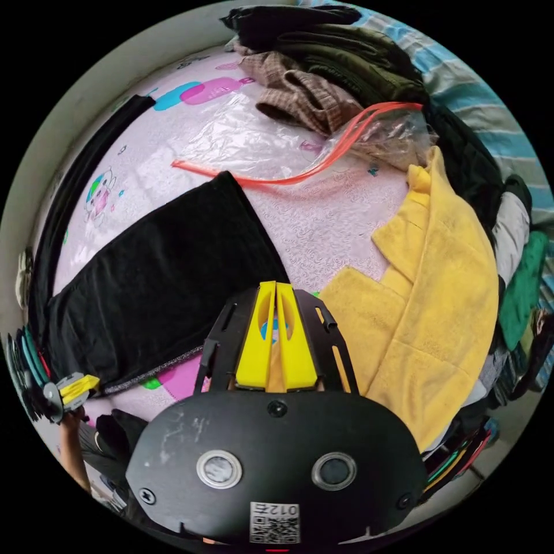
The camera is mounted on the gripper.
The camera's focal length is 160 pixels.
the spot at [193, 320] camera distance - 8.6 inches
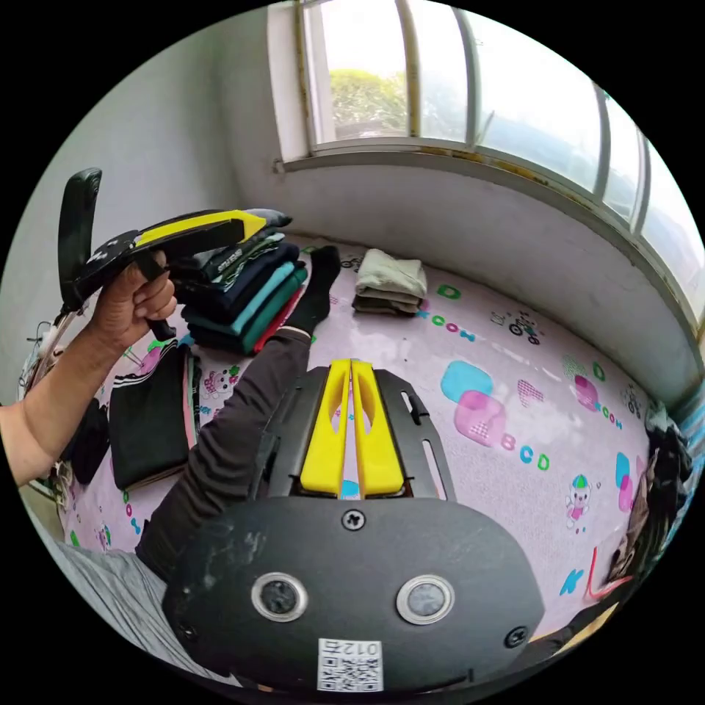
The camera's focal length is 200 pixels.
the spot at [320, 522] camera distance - 1.7 inches
